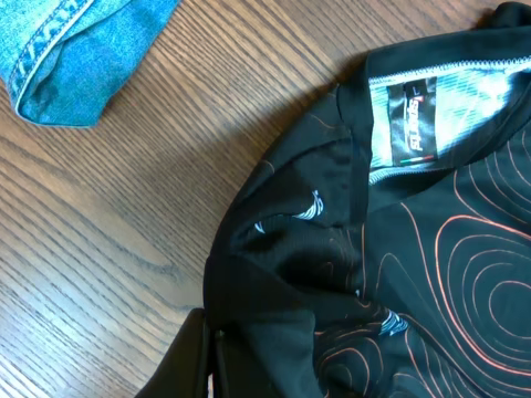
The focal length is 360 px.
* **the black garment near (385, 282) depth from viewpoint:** 8.9 in
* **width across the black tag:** 1.0 in
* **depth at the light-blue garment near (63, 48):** 7.7 in
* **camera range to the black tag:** 8.2 in
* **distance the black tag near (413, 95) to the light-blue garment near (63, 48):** 7.9 in
